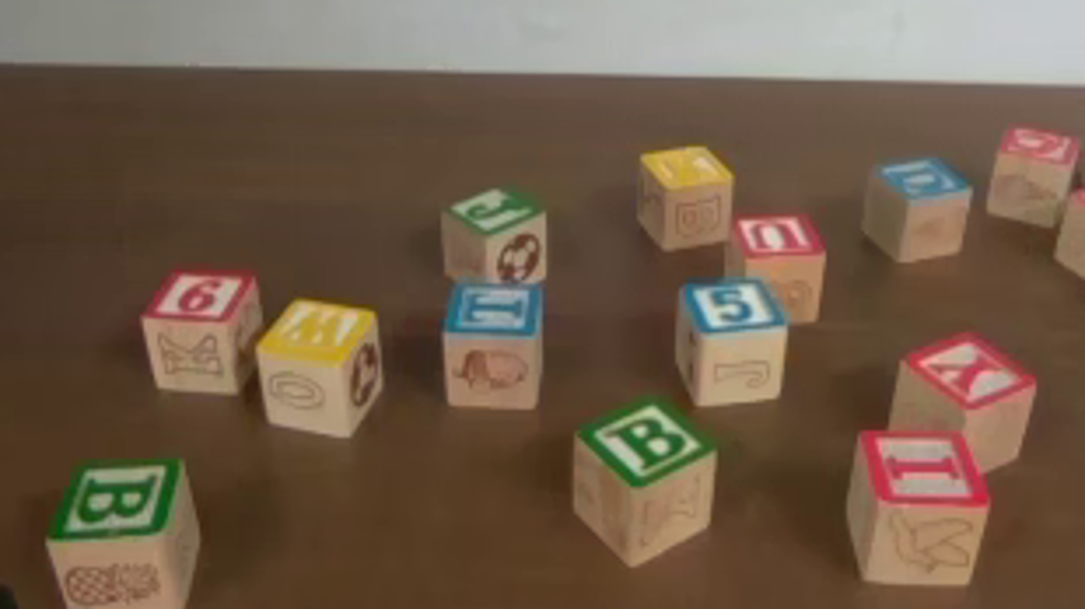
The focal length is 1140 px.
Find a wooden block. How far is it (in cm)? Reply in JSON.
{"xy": [127, 530], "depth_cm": 29.2}
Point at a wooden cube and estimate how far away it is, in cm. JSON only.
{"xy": [638, 449], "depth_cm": 32.0}
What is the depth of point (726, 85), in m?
0.619
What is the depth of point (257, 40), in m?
0.636
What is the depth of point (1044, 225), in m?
0.485
